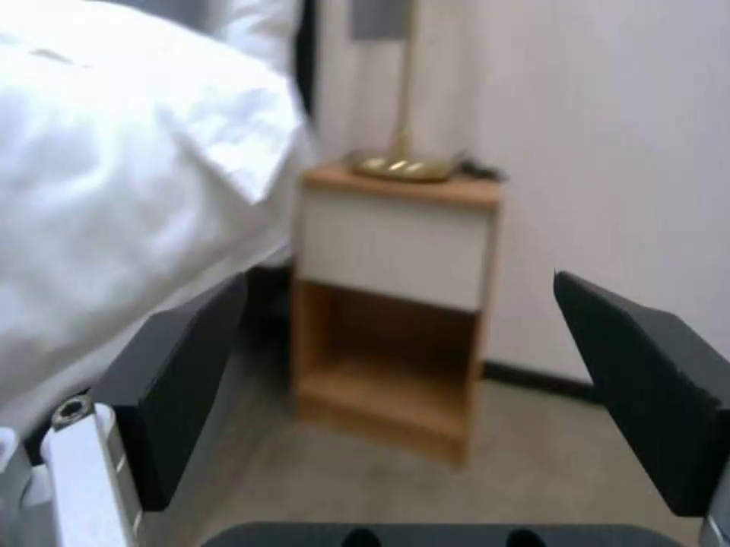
* **pixel (154, 40) vs pixel (19, 165) depth delta:** 189 mm
* **pixel (330, 319) vs pixel (37, 96) depth delta:** 651 mm
* **pixel (549, 207) vs pixel (150, 60) depth delta:** 468 mm
* **pixel (712, 118) camera distance:** 789 mm
